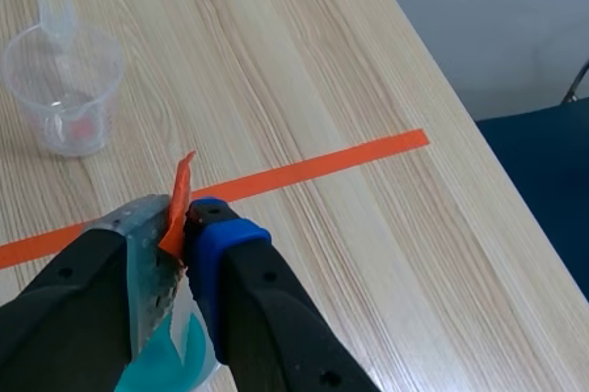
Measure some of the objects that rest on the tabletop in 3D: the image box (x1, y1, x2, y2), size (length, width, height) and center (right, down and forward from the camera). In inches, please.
clear plastic cup: [0, 24, 123, 157]; [6.3, 3.7, 3.5]; [-7.9, -4.4, 16.8] in

